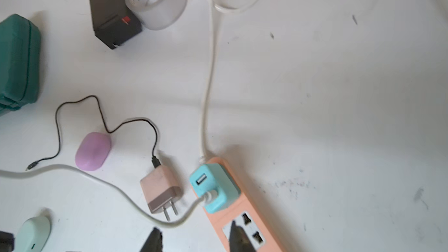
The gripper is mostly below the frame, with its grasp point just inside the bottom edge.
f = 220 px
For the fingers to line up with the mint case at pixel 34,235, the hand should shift ten inches to the left.
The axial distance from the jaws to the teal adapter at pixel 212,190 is four inches.
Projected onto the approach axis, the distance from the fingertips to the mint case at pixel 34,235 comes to six inches.
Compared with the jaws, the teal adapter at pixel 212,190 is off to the right.
